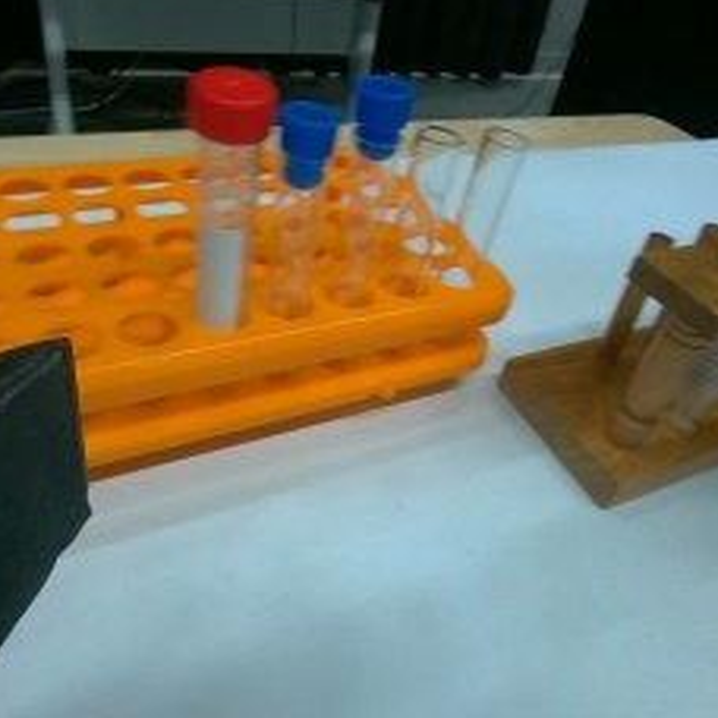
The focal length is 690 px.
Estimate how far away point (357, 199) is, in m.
0.206
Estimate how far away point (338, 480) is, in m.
0.233
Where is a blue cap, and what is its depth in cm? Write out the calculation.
Pixel: (310, 121)
Endpoints: (311, 102), (311, 187)
Apparent span = 187 - 102 = 85 px
Real span ≈ 2.3 cm
Distance = focal length × real span / apparent span = 690 × 2.3 / 85 = 18.7 cm
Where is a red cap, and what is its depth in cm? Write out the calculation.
Pixel: (228, 92)
Endpoints: (187, 105), (275, 105)
Apparent span = 275 - 187 = 88 px
Real span ≈ 2.1 cm
Distance = focal length × real span / apparent span = 690 × 2.1 / 88 = 16.5 cm
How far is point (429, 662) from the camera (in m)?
0.188
